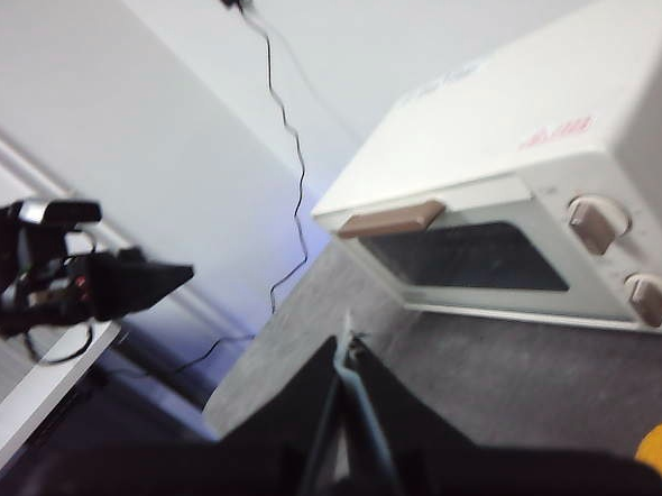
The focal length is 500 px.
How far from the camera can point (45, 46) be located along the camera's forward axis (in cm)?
134.3

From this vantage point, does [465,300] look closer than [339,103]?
Yes

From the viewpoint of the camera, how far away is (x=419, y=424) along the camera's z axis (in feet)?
0.279

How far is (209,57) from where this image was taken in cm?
137.2

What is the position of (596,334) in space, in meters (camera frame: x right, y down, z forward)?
(0.232, 0.076, 0.438)

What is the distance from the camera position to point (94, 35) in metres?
1.378

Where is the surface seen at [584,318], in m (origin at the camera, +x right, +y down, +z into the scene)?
(0.209, 0.058, 0.413)

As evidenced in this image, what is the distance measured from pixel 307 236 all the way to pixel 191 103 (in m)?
0.509

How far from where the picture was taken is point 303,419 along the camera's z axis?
86mm

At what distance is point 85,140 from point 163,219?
0.286 metres

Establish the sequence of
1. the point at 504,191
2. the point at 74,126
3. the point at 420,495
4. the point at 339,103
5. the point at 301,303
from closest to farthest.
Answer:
the point at 420,495 → the point at 504,191 → the point at 301,303 → the point at 339,103 → the point at 74,126

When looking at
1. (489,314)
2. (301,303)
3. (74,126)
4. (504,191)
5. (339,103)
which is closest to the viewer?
(504,191)

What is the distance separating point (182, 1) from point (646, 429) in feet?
4.307

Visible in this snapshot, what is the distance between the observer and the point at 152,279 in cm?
44.9

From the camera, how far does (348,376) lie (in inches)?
4.25

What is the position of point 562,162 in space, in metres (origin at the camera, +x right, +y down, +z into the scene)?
(0.132, -0.049, 0.287)

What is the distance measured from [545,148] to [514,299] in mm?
191

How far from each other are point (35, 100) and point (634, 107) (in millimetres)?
1458

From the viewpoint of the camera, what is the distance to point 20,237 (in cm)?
41.9

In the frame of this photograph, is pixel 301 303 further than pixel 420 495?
Yes

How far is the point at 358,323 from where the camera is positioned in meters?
0.759

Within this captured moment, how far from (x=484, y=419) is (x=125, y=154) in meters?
1.275
